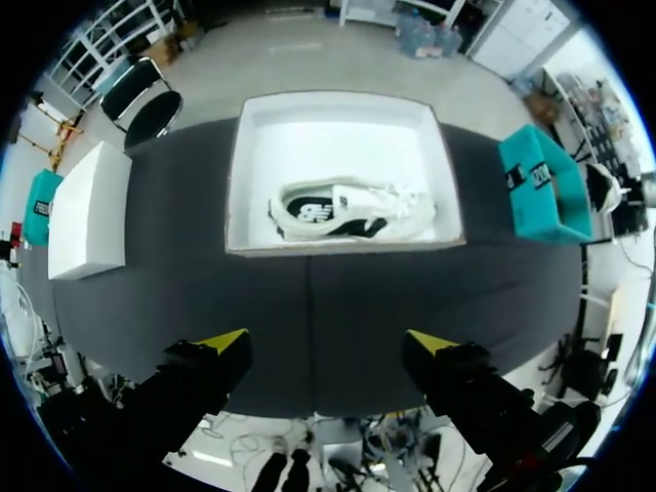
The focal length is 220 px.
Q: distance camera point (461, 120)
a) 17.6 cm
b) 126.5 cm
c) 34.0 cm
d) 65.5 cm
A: b)
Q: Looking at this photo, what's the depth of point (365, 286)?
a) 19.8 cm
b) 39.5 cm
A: b)
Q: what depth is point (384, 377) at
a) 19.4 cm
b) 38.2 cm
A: b)
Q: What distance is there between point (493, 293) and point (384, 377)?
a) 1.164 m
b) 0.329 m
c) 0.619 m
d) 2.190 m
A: b)
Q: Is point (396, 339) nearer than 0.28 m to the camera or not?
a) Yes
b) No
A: b)
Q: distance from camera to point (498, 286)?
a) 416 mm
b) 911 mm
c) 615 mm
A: a)
